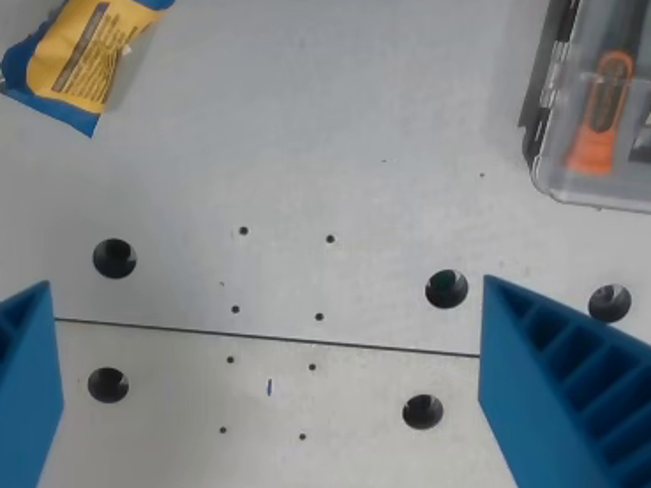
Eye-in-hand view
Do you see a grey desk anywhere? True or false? true
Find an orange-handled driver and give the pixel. (x=602, y=108)
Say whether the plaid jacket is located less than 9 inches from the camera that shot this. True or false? plaid jacket not visible
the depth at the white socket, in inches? no white socket in this image
